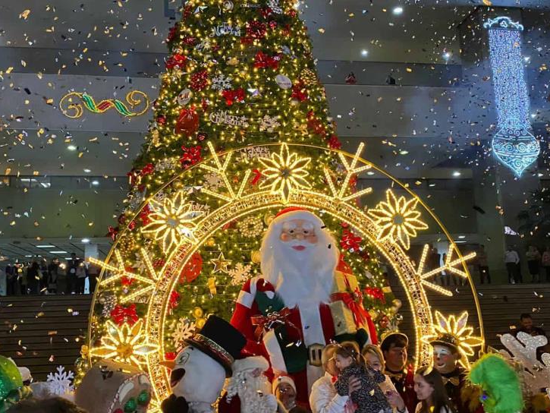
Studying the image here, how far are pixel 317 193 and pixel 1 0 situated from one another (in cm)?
930

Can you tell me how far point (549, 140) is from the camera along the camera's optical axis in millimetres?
16196

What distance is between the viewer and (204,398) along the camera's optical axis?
3194 mm

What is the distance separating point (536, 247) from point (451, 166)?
441 centimetres

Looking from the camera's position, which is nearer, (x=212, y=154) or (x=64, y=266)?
(x=212, y=154)

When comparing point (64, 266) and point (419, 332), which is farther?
point (64, 266)

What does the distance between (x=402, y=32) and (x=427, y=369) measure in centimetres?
1154

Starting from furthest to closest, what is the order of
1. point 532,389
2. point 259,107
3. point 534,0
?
point 534,0
point 259,107
point 532,389

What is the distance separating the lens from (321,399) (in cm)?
322

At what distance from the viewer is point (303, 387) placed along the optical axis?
4.12 m

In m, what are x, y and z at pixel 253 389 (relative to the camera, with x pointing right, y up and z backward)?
(-0.12, -1.03, -3.33)

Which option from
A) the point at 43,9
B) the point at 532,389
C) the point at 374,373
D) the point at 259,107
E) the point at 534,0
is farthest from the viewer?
the point at 534,0

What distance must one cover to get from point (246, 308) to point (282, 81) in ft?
7.38

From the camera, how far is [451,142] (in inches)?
585

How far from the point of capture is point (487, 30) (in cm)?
1392

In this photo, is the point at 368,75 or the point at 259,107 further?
the point at 368,75

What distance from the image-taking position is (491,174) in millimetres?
14989

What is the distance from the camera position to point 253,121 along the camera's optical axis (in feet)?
18.2

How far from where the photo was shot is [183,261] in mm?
4074

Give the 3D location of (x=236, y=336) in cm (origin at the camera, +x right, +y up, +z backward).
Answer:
(-22, -75, -343)

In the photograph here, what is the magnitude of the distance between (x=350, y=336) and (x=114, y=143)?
12.3 m

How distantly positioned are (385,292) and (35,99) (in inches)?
384

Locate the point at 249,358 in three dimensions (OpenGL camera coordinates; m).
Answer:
(-0.15, -0.88, -3.43)
